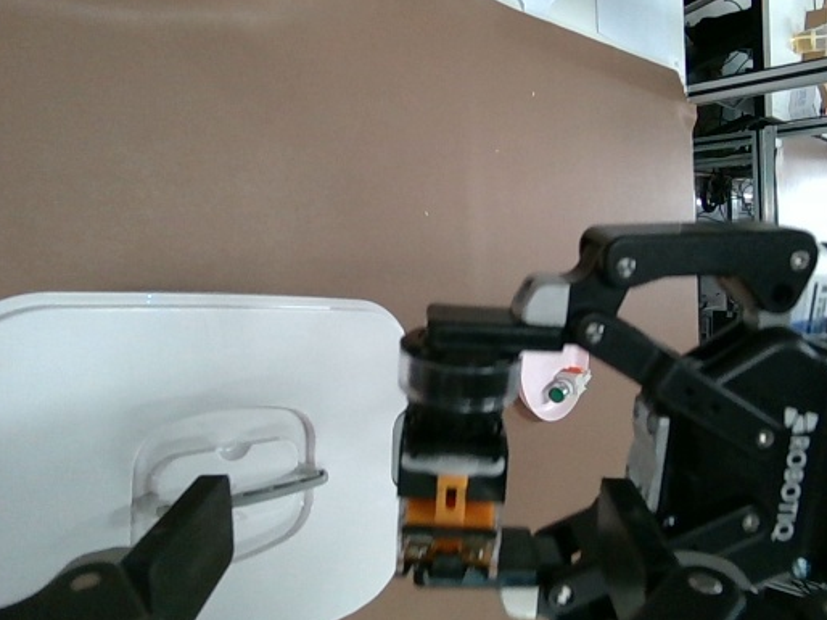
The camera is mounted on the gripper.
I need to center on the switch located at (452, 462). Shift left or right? right
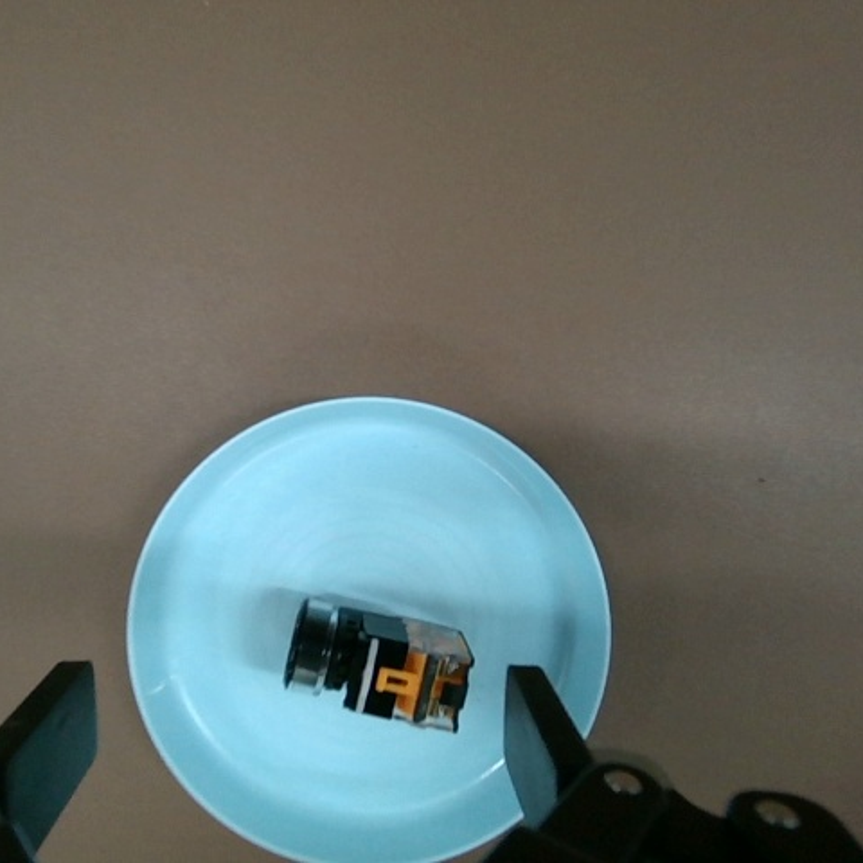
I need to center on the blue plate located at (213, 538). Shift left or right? left
